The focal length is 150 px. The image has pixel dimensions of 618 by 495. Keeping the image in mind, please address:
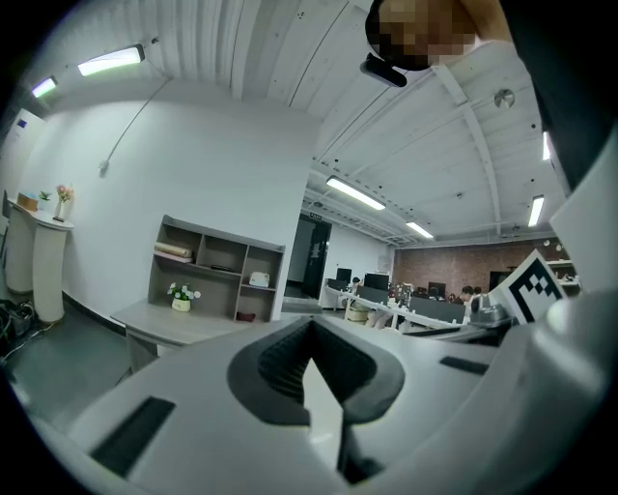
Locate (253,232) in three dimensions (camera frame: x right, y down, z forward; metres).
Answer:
(-0.417, -0.108, 1.042)

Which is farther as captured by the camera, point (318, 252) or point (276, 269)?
point (318, 252)

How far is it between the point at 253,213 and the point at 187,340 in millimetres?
904

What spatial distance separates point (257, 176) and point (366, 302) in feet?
8.767

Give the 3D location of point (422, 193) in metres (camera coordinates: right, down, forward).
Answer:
(2.217, -1.043, 2.336)

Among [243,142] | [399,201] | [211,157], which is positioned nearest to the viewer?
[211,157]

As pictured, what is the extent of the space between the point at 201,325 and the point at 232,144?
53.04 inches

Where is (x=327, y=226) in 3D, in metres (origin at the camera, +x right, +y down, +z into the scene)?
(0.579, -0.635, 4.489)

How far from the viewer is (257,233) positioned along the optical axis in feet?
3.459

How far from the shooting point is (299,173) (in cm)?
124.6

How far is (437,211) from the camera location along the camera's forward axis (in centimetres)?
270.9

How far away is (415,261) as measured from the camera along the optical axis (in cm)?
472.4

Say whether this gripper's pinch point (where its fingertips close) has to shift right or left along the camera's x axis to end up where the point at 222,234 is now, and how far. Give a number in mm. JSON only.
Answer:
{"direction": "left", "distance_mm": 622}

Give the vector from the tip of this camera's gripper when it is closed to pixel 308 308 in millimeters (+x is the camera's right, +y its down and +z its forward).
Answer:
(-29, 1610, 3609)

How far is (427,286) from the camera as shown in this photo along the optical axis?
4.101 m

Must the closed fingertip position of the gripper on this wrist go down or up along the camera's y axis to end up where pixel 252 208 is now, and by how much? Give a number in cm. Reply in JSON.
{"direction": "up", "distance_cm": 34.8}

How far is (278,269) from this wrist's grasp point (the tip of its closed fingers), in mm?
963

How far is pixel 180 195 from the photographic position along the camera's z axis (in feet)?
2.659

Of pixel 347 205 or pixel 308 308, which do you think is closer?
pixel 347 205

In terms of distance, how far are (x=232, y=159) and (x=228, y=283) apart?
973 millimetres

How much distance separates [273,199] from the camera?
112.7 centimetres

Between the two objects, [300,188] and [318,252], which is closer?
[300,188]

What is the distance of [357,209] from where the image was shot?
11.624 ft

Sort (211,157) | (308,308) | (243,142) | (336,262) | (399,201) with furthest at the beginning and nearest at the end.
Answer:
(336,262), (308,308), (399,201), (243,142), (211,157)

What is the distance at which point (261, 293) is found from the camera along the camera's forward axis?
3.412 ft

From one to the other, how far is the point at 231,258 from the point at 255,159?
2.732 ft

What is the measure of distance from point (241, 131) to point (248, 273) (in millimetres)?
1215
